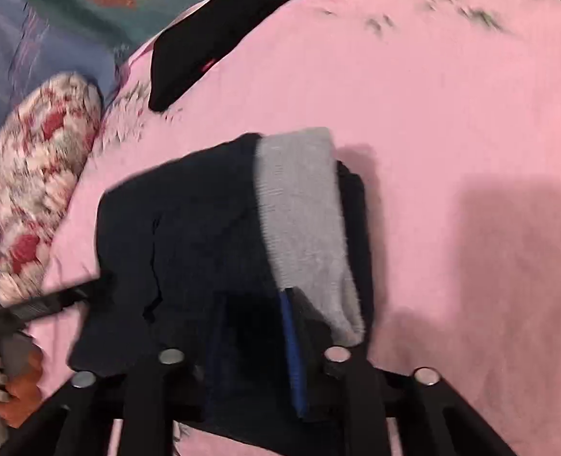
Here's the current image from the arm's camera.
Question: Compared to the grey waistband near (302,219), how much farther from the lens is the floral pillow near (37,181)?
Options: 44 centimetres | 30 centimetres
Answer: 30 centimetres

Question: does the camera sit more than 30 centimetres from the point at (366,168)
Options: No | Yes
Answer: No

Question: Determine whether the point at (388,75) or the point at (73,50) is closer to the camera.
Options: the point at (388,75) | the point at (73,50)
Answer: the point at (388,75)

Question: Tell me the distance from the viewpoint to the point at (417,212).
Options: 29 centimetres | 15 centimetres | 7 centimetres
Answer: 15 centimetres

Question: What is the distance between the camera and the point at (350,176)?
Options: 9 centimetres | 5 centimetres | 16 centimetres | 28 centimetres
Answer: 16 centimetres

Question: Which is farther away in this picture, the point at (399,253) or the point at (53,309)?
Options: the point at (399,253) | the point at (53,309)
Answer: the point at (53,309)

